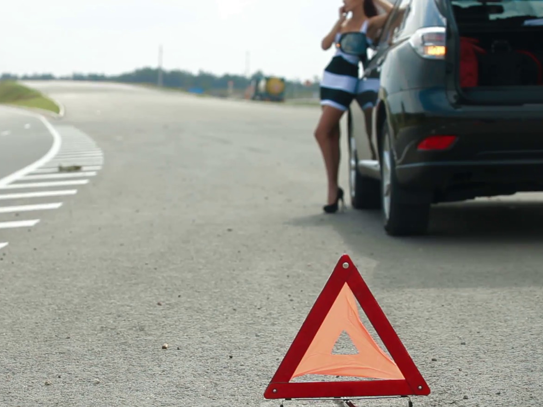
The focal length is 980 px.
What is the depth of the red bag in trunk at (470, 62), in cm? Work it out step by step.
Opposite edges: (471, 37), (470, 87)
Physical span ≈ 35.4 cm
Span in pixels = √((471 − 470)² + (87 − 37)²) = 50 px
Distance from the camera = focal length × physical span / span in pixels = 980 × 35.4 / 50 = 693.8 cm
